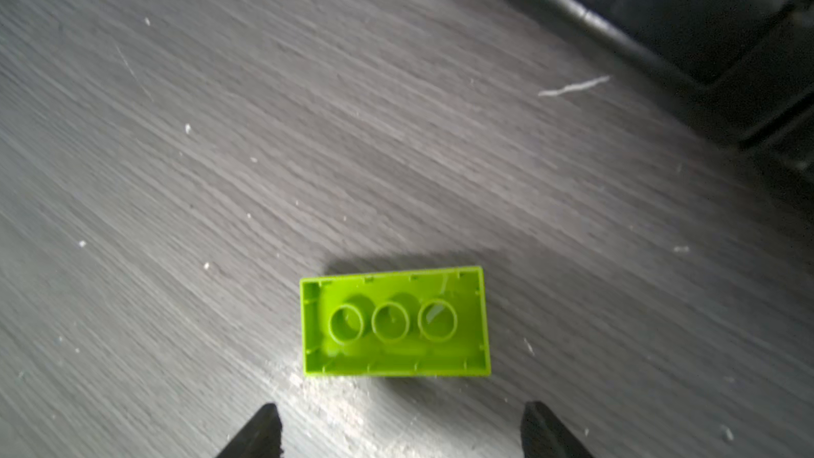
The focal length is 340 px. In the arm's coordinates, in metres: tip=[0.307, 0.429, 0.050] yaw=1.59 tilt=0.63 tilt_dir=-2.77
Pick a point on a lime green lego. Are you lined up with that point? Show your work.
Lime green lego: at (393, 324)
Spot straight below the gripper: (422, 383)
Offset right in the picture ≈ -0.008 m
Offset up in the picture ≈ 0.021 m
Picture right, in the arm's axes = (cos(yaw), sin(yaw)) = (cos(1.59), sin(1.59)) = (-0.019, 1.000)
Picture up, in the arm's axes = (-sin(yaw), cos(yaw)) = (-1.000, -0.019)
Move = offset right * picture right + offset up * picture up = -0.008 * (-0.019, 1.000) + 0.021 * (-1.000, -0.019) = (-0.021, -0.008) m
Target = tip + move = (0.307, 0.429) + (-0.021, -0.008) = (0.286, 0.421) m
Length of the move = sqrt((-0.021)^2 + (-0.008)^2) = 0.022 m
Lined up (within 0.02 m)? 0.022 >= 0.02, so no
